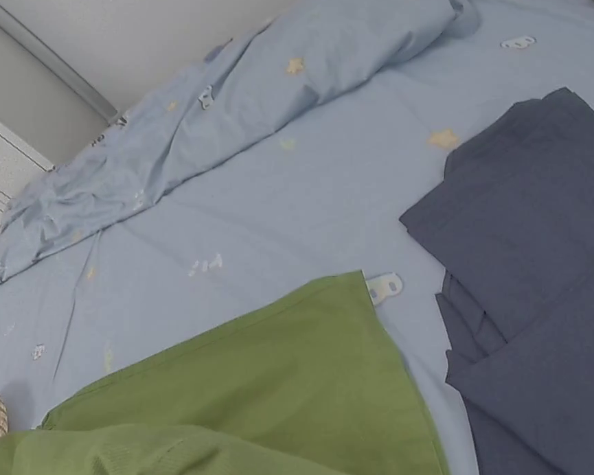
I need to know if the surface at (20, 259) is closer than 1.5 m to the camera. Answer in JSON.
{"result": true}

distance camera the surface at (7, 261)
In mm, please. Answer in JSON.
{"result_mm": 813}

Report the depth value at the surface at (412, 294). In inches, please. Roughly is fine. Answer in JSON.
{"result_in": 13}

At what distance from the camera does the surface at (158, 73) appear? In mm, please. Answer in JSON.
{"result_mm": 1492}

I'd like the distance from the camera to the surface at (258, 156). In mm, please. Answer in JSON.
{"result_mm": 577}

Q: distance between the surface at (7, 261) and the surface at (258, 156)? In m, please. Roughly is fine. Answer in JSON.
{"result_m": 0.83}

